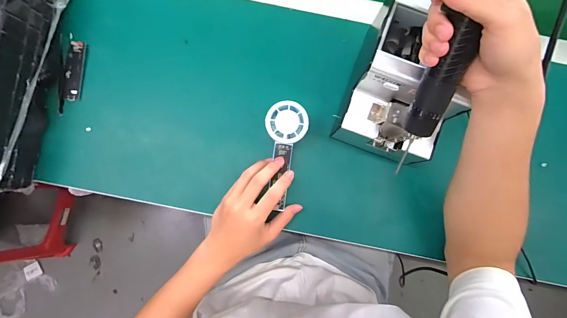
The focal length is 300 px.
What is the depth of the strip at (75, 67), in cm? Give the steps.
Edge pixels: (78, 41), (70, 101)
True size ≈ 9.4 cm
Apparent size = √((78 − 70)² + (101 − 41)²) = 61 px
Distance from the camera = focal length × true size ÷ apparent size = 300 × 9.4 ÷ 61 = 46.2 cm
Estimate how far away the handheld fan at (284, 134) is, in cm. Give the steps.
Edge pixels: (282, 100), (282, 211)
True size ≈ 15.2 cm
Apparent size = 211 − 100 = 111 px
Distance from the camera = focal length × true size ÷ apparent size = 300 × 15.2 ÷ 111 = 41.1 cm
